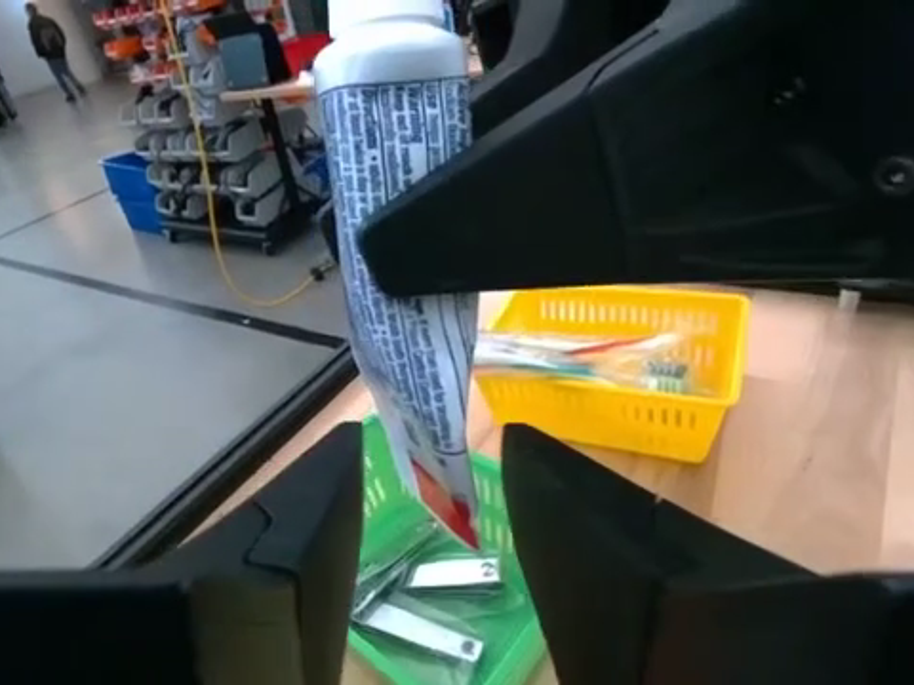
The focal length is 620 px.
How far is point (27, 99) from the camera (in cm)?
617.1
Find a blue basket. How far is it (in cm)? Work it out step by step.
Pixel: (132, 189)
Edges: (122, 155), (135, 201)
Span in the image = sqrt((135 - 122)**2 + (201 - 155)**2) = 48 px
Actual span ~ 27.3 cm
Depth = focal length * actual span / span in the image = 620 * 27.3 / 48 = 352.6 cm
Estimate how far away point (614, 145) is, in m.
0.081
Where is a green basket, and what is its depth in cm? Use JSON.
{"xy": [395, 512], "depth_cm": 36.7}
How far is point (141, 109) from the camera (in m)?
3.166
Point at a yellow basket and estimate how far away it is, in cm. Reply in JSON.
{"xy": [661, 425], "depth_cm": 34.0}
